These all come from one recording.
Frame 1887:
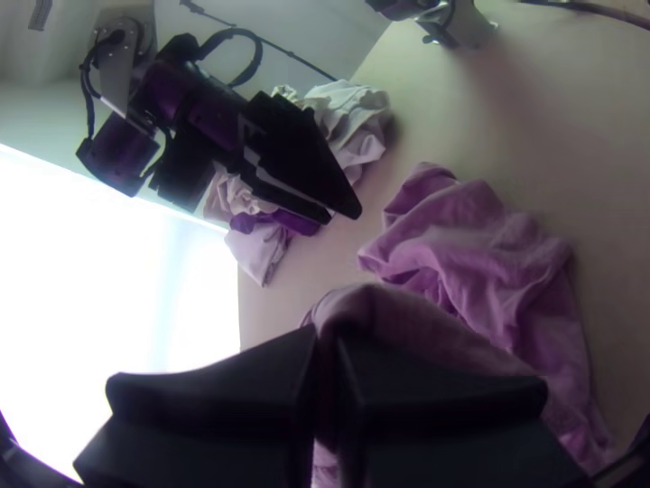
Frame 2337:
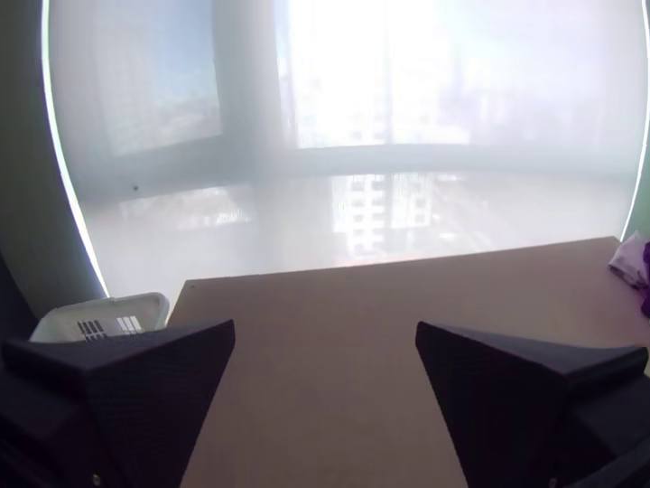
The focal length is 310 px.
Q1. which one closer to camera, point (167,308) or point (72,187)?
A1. point (167,308)

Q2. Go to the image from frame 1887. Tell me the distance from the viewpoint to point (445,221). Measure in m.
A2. 0.232

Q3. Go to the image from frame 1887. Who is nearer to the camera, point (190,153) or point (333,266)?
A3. point (190,153)

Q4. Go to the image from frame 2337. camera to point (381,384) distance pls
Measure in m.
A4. 0.382

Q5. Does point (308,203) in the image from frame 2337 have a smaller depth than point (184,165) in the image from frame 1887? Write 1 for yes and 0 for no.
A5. 0

